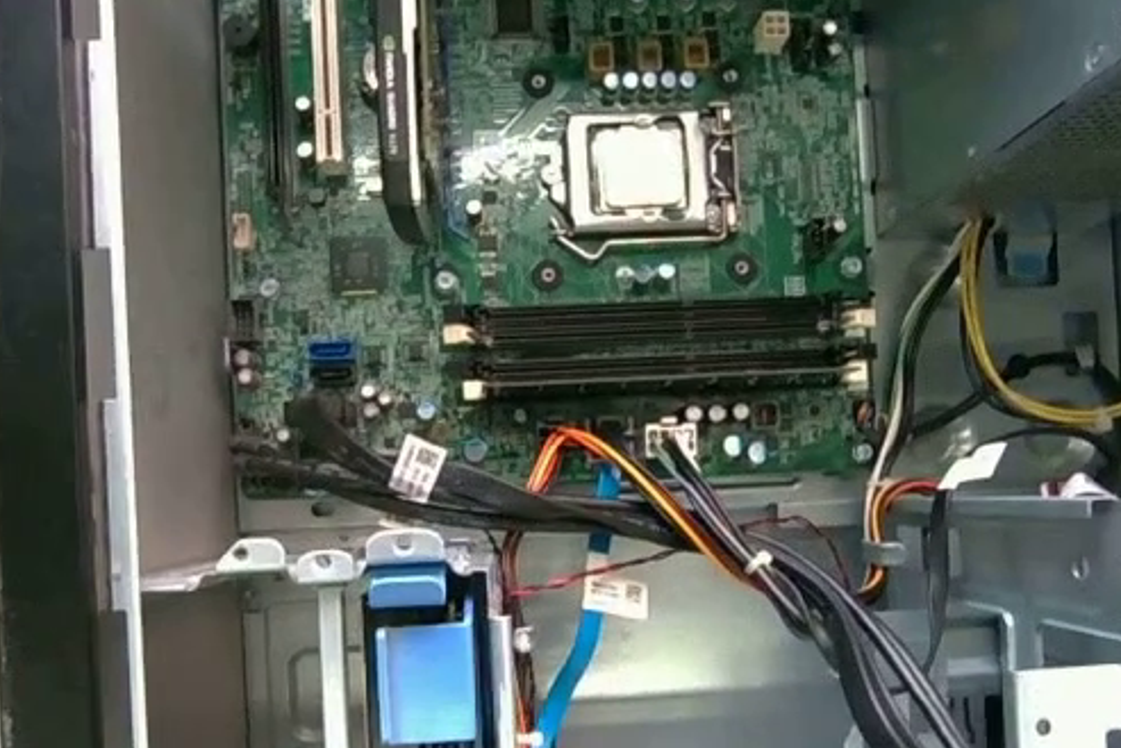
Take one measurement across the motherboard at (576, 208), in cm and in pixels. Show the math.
Actual size ≈ 24.3 cm
Edge pixels: (228, 208), (860, 208)
Size in the image = 860 - 228 = 632 px
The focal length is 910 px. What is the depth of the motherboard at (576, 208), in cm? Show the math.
Depth = focal length × actual size / size in the image = 910 × 24.3 / 632 = 35.0 cm
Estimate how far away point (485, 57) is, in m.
0.346
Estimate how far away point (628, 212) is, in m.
0.342
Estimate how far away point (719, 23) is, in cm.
34.8
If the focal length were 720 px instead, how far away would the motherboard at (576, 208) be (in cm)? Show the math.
Depth = focal length × actual size / size in the image = 720 × 24.3 / 632 = 27.7 cm
